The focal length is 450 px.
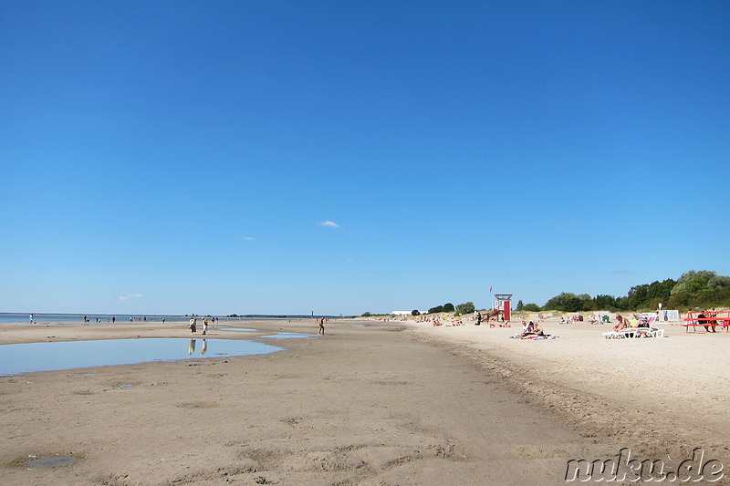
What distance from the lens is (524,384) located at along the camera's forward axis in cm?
1220

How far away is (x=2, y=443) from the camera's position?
6781 millimetres

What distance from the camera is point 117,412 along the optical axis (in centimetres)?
876

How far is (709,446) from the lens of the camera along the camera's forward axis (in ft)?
20.1

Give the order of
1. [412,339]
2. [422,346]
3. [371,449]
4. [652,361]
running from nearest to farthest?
[371,449] → [652,361] → [422,346] → [412,339]

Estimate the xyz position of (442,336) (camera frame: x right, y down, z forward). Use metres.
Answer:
(6.70, 8.09, 38.97)

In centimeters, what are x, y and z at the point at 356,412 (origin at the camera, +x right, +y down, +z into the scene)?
(-17, 335, 885)

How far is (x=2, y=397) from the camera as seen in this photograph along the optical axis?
10398 millimetres

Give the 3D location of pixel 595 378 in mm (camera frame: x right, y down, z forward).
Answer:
(6061, 3576, 11797)

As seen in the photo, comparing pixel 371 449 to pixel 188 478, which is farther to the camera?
pixel 371 449

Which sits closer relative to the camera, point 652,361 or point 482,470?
point 482,470

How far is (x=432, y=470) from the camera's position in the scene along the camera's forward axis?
5.60 meters

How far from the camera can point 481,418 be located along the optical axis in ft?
27.8

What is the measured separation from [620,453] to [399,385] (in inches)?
270

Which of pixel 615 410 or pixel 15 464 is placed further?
pixel 615 410

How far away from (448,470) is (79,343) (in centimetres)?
3295

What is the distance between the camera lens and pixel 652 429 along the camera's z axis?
7.11 metres

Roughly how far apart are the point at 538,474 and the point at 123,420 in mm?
7021

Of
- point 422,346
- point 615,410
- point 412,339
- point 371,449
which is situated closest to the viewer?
point 371,449

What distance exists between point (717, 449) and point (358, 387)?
7.74 meters

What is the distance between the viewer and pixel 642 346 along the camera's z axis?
57.6ft

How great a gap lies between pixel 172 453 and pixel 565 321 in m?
51.9

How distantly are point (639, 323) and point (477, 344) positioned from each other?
8557 mm
